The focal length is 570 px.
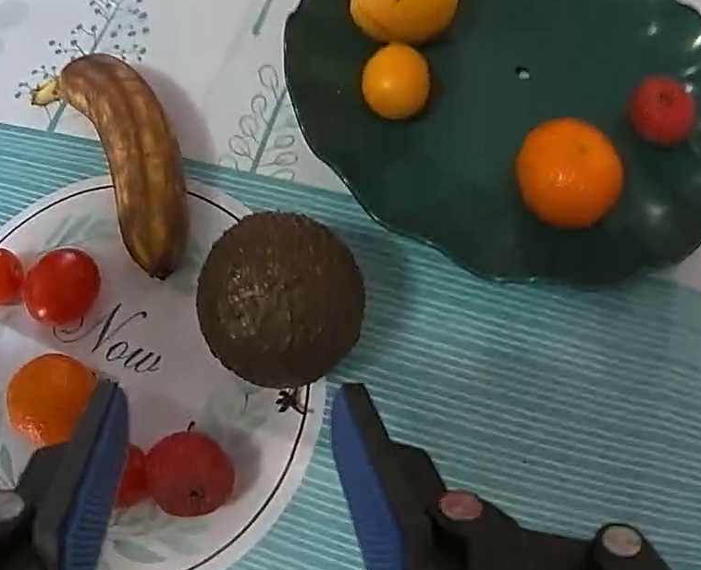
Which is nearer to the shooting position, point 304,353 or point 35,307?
point 304,353

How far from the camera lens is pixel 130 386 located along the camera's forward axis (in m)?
0.23

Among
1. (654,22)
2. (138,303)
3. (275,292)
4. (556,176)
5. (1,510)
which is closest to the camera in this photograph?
(1,510)

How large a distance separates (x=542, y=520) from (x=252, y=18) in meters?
0.30

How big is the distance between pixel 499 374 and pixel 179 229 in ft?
0.48

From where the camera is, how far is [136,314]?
241 millimetres

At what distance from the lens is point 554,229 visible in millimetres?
231

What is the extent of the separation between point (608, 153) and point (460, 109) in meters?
0.08

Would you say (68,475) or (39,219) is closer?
(68,475)

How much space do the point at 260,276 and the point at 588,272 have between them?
12.9cm

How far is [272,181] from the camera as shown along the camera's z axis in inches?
10.28

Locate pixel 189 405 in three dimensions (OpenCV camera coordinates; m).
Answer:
(-0.066, 0.051, 0.226)

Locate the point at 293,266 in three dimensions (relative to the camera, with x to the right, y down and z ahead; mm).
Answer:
(-19, -6, 187)

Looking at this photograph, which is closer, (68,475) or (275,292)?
(68,475)

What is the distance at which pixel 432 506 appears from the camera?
0.272ft

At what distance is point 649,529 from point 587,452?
47mm

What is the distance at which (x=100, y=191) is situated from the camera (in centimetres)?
26.4

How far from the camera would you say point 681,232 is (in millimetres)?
216

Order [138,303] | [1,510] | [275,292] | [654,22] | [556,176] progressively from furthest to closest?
[654,22] → [138,303] → [556,176] → [275,292] → [1,510]

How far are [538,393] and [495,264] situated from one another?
5.6 cm

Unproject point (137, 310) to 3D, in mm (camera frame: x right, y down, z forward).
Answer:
(-95, 12, 242)

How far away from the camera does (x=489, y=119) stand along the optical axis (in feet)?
0.85

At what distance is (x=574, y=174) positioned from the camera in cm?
21.2
